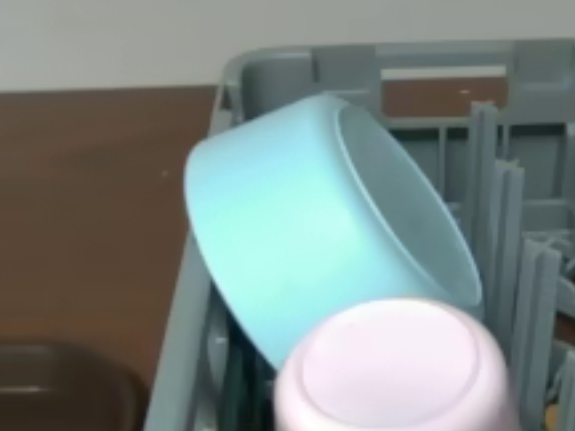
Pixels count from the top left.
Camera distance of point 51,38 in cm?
60.3 cm
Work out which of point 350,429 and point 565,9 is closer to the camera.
Point 350,429
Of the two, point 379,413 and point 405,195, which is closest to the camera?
Point 379,413
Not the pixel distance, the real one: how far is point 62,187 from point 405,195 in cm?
26.8 cm
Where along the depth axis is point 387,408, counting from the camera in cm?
19.9 cm
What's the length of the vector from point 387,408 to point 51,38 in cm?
47.3 cm
